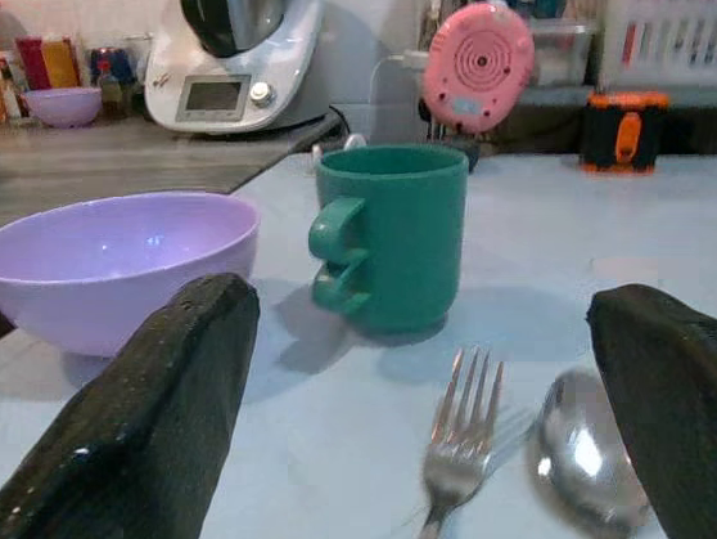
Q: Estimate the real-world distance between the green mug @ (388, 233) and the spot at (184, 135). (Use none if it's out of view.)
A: 75.2 centimeters.
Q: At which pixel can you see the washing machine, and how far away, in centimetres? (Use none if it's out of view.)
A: none
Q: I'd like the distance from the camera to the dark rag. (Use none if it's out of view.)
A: none
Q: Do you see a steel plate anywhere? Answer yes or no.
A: No.
